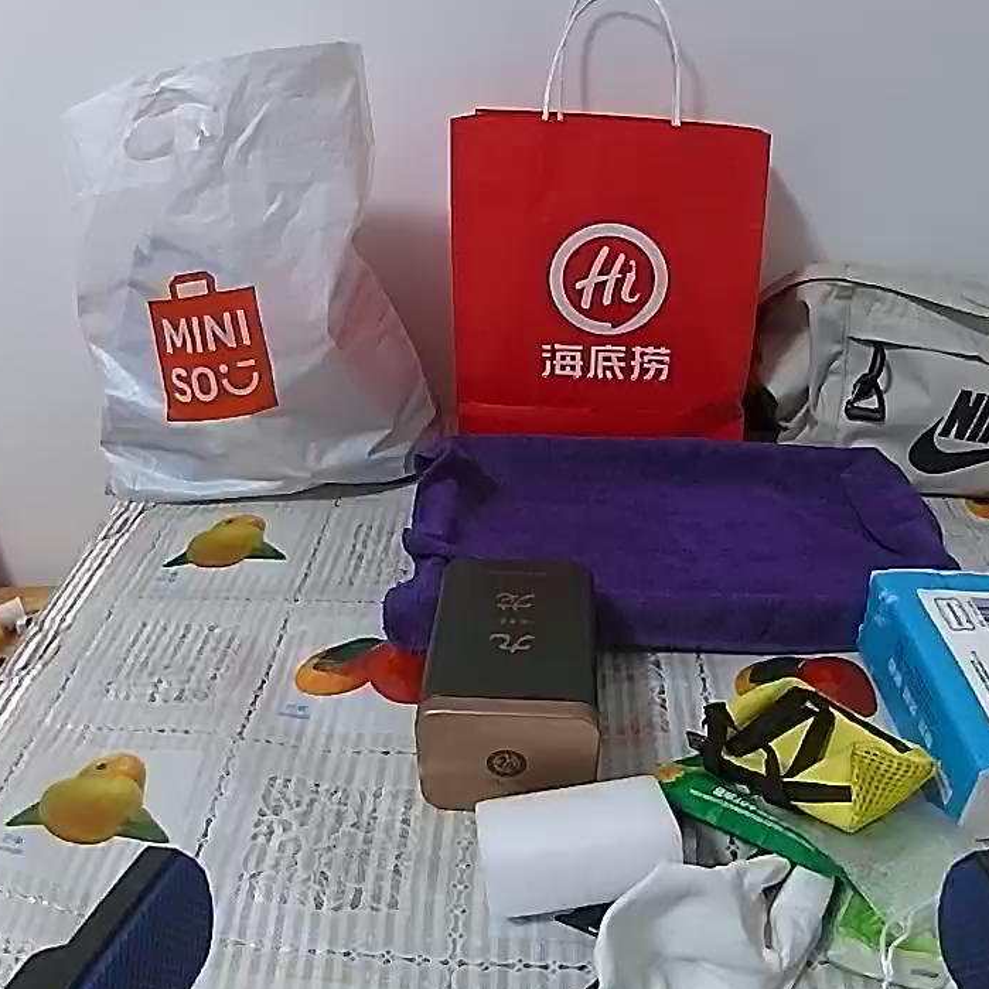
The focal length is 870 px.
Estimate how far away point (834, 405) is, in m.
0.664
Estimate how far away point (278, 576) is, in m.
0.542
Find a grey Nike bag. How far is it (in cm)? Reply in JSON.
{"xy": [988, 388], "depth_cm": 63.9}
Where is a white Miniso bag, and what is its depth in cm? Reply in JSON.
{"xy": [256, 362], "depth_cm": 53.1}
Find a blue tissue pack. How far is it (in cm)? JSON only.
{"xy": [964, 675], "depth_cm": 40.5}
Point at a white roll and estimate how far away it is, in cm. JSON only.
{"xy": [563, 848], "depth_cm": 33.6}
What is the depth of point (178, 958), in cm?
9.5
